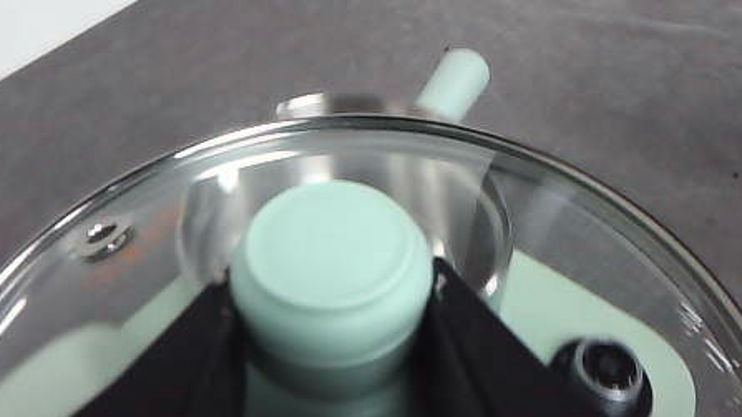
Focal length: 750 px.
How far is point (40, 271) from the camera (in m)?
0.17
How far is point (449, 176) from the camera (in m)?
0.19
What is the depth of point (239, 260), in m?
0.11
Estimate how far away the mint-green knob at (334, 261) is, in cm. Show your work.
True span: about 3.3 cm
Opposite edges: (294, 386), (360, 185)
Span in the image = sqrt((360 - 294)^2 + (386 - 185)^2) = 212 px
Depth = focal length * true span / span in the image = 750 * 3.3 / 212 = 11.7 cm
